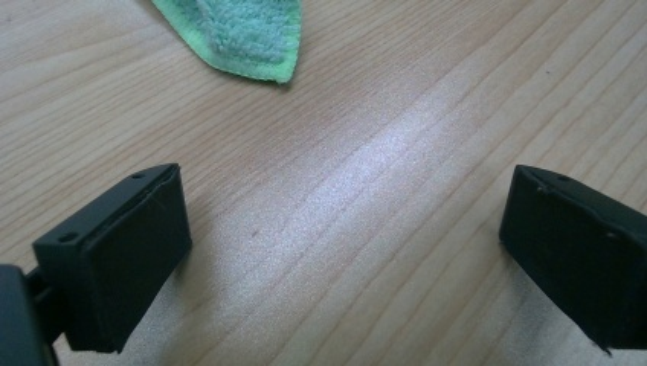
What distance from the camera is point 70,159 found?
0.345 feet

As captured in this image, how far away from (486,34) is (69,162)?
15.6 cm

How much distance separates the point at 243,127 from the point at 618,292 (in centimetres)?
10.2

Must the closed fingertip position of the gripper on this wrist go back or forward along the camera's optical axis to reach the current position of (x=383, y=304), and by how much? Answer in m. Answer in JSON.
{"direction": "back", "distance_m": 0.023}

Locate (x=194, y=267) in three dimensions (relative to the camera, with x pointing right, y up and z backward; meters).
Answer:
(-0.036, -0.024, -0.092)

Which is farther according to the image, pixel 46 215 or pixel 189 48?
pixel 189 48

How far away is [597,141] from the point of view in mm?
110

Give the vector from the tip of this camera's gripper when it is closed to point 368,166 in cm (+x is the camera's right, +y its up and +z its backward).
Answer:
(0.4, 1.2, 0.7)

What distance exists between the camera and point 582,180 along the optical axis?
0.341ft

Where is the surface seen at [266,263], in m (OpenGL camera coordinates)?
(-0.016, -0.023, -0.093)

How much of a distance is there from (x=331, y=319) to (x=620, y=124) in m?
0.118

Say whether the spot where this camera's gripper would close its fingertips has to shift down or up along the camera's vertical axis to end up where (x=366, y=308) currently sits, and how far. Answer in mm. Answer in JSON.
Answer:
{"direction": "down", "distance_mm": 27}

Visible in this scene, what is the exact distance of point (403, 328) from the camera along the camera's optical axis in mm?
87

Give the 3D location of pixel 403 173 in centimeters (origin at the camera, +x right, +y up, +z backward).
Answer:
(2.6, 0.3, -10.4)

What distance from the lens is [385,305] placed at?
89 millimetres

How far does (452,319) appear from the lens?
8.8 cm

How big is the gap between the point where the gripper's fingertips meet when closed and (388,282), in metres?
0.031

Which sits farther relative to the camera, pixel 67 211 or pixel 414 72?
pixel 414 72

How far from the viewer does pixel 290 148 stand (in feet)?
0.352

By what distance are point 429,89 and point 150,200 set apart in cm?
9.6

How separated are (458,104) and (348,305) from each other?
3.06 inches

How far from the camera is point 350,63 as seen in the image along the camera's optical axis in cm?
12.2

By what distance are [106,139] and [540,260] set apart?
130 millimetres

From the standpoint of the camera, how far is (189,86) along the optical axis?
117 millimetres

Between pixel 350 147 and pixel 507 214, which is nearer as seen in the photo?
pixel 507 214
